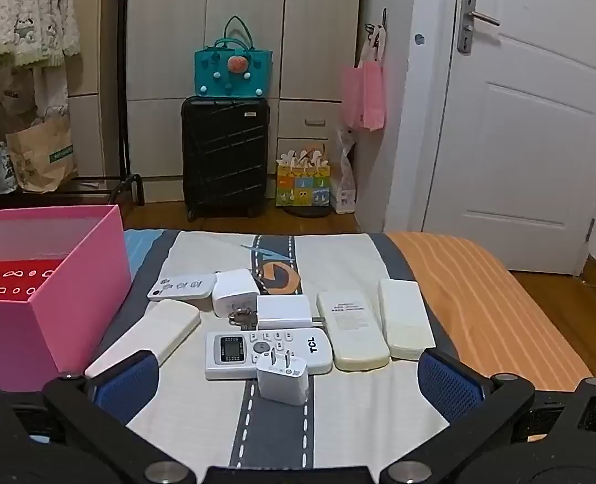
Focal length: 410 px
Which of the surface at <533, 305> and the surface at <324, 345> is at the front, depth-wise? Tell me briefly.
The surface at <324, 345> is closer.

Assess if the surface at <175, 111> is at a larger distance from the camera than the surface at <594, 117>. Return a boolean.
true

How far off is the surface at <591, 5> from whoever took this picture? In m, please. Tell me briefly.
Approximately 1.05 m.

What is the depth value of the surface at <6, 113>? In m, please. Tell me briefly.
Roughly 1.54 m from the viewpoint.

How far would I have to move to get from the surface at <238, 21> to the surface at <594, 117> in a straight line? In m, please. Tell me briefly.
Straight line: 1.50 m.

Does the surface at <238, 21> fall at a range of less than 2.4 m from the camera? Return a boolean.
true

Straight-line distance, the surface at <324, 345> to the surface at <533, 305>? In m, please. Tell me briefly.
I get 0.35 m.

